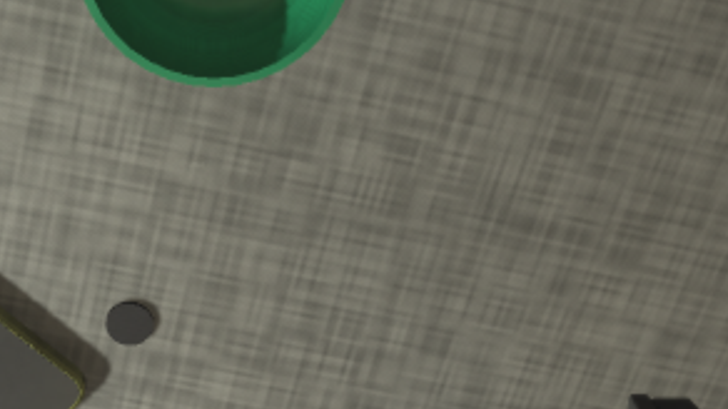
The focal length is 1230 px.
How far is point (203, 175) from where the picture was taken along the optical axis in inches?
17.32

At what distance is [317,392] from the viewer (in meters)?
0.483

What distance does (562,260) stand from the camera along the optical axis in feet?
1.547

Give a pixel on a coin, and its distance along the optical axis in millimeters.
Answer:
(130, 322), 459 millimeters

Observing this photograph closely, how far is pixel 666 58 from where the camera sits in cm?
44.3

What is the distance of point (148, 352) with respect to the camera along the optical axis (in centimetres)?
46.7

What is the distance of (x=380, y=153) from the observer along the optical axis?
1.459ft

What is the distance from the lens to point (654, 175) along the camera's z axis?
1.514ft

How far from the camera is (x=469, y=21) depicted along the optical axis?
42.9 cm
